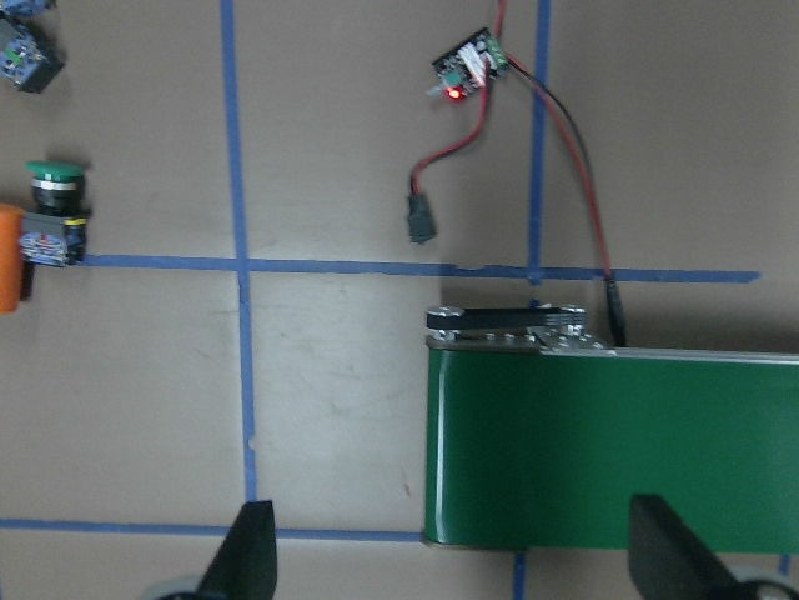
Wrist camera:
1. For alignment with the orange cylinder, how should the TCP move across and up or down in its own frame (cm)? No need to be exact. Reply in plain English.
The in-plane displacement between the gripper axis and the orange cylinder amounts to 31 centimeters left and 9 centimeters up.
2. Tell me the along-axis distance from the gripper's tips to the orange cylinder. Measure in cm. No need to be exact. Reply in plain English.
The approach-axis offset between the TCP and the orange cylinder is 29 centimeters.
